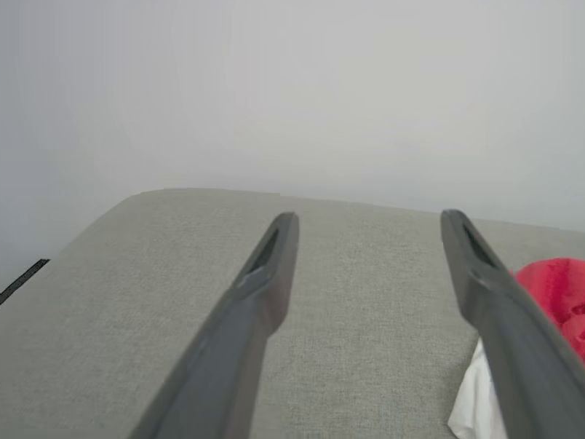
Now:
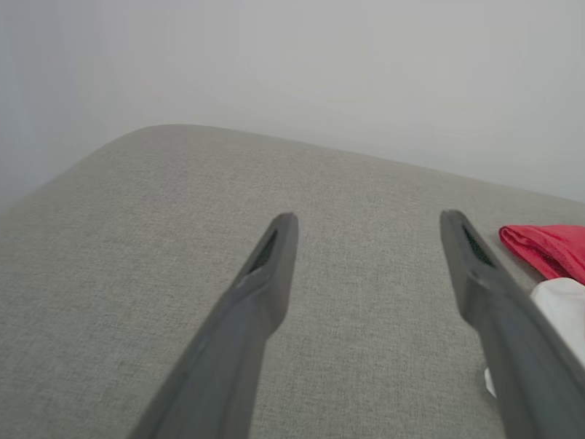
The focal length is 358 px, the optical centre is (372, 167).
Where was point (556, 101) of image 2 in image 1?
[524, 135]
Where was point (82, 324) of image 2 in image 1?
[92, 411]
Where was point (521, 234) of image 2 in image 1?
hidden
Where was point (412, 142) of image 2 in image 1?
[393, 184]
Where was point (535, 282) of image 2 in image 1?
hidden
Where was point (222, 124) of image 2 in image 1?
[210, 182]
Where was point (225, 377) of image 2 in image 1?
on the gripper
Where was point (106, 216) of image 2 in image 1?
[105, 300]
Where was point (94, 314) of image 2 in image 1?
[102, 401]
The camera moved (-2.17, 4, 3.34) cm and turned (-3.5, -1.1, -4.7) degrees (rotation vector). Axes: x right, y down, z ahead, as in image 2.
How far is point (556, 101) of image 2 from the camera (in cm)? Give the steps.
Match in image 1: (524, 135)
Lens distortion: small
Without the rotation = (524, 135) rotated by (3.5, 1.1, 4.7) degrees = (536, 126)
Parallax in y = 126 - 101 = 25 px
Pixels from centre = 126 - 167 = -41 px
Depth = (focal length × move down - pixels from centre × move ahead) / parallax = (358 × 4 - (-41) × 3.34) / 25 = (1432 - (-136.94)) / 25 = 1568.94 / 25 = 62.8 cm
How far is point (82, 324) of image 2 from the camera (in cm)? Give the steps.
Match in image 1: (92, 411)
Lens distortion: too large to triangulate
Estimated depth ≈ 21.0 cm
